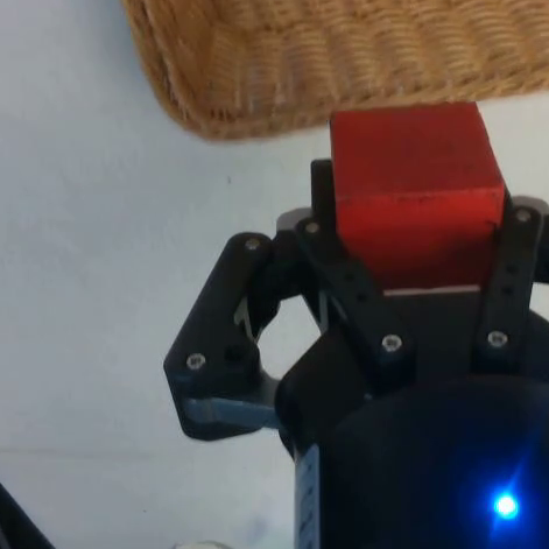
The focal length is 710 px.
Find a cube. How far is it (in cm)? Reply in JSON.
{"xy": [413, 194], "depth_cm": 17.1}
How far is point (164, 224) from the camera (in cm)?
48.4
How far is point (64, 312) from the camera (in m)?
0.538
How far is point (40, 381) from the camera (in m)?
0.594
